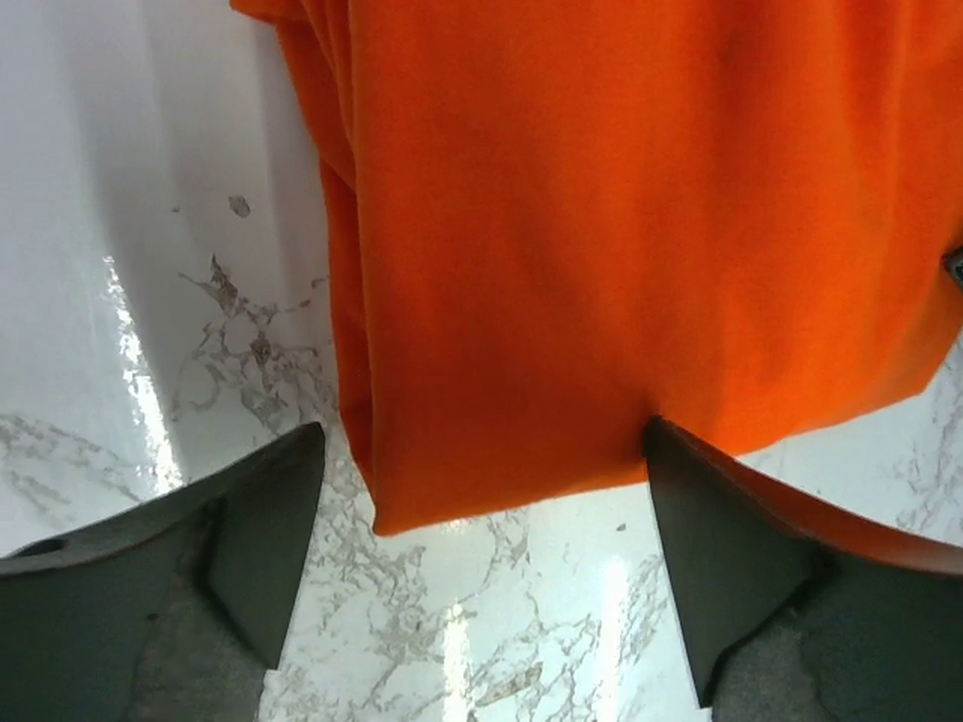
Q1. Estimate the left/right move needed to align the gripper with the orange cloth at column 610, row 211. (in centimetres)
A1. I'd say 2.8 centimetres right.

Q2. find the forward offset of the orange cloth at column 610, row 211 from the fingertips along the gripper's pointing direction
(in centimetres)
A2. About 2.6 centimetres, forward only.

